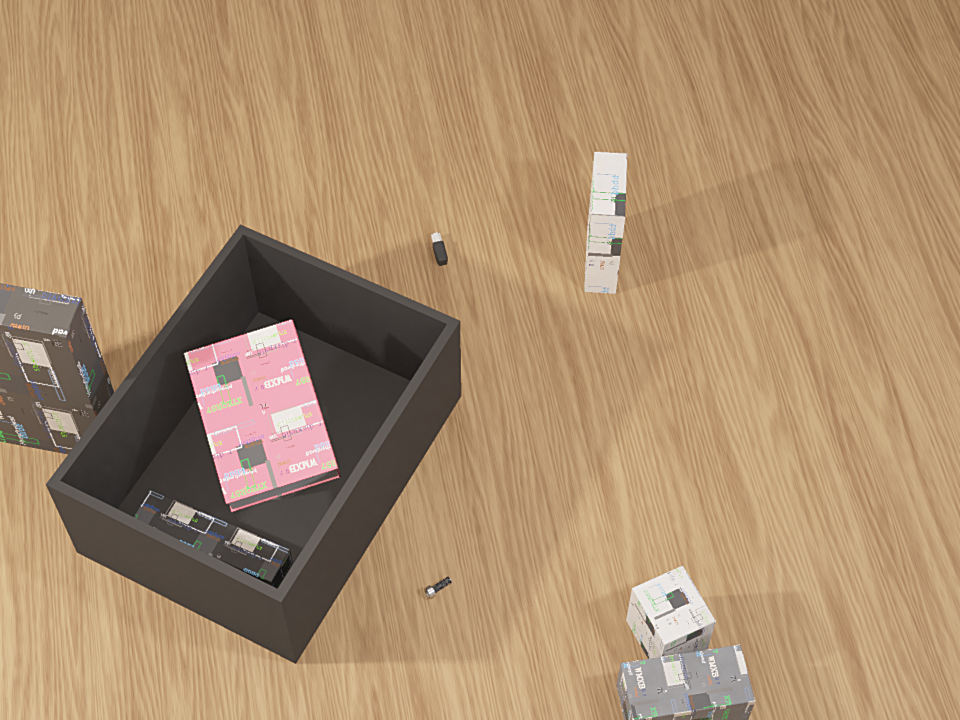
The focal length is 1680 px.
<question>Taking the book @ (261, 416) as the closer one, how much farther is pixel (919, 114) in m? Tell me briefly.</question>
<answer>Around 0.44 m deeper.</answer>
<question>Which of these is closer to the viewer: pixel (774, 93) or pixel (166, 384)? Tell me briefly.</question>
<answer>Looks like pixel (166, 384).</answer>
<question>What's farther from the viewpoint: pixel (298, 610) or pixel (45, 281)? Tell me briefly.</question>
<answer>The farther one is pixel (45, 281).</answer>
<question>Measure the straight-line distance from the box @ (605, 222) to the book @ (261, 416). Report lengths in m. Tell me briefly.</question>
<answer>Estimated: 0.49 m.</answer>
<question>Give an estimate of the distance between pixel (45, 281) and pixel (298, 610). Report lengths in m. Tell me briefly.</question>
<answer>approx 0.63 m</answer>
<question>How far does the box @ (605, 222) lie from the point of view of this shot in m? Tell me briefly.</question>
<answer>Close to 2.05 m.</answer>
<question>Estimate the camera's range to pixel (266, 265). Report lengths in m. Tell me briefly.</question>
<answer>Roughly 2.05 m.</answer>
